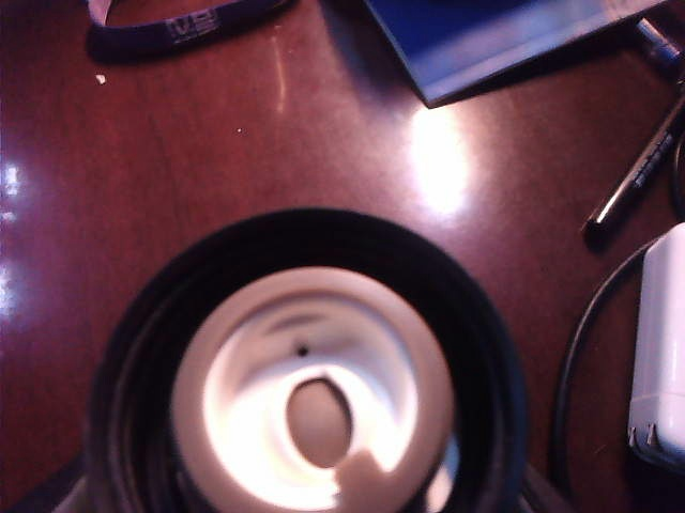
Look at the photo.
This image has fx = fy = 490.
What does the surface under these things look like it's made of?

It looks like polished wood.

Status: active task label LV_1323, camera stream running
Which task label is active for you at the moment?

LV_1323

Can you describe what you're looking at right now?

I see a shiny reddish-brown table with a pen, a cable, a white plug-in adapter, a wristband and a blue flat item on it, and a round dark-rimmed object with a pale inside up close.

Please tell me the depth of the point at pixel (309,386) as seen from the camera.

Roughly 7.5cm.

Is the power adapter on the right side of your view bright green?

No, it's white.

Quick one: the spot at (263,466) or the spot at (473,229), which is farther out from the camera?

The spot at (473,229).

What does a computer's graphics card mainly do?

It processes and produces the images shown on the screen.

